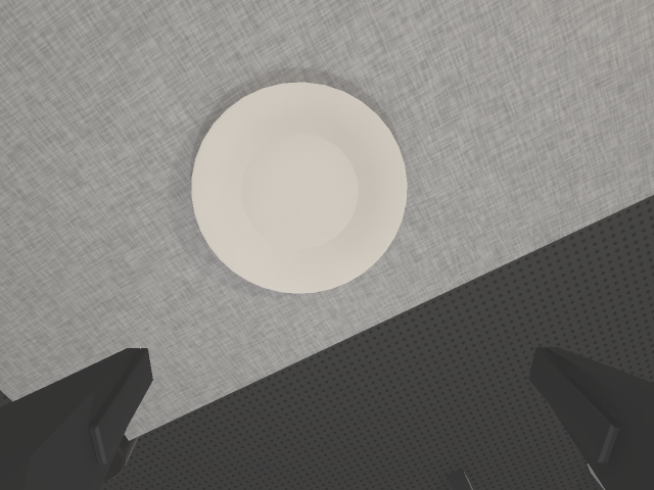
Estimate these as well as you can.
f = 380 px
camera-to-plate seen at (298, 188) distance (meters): 0.38
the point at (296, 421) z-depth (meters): 1.64
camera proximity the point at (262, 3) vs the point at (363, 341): point at (262, 3)
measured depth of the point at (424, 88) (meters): 0.36
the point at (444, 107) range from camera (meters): 0.37
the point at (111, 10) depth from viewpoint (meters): 0.32
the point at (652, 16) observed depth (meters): 0.36
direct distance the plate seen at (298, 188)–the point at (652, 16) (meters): 0.35
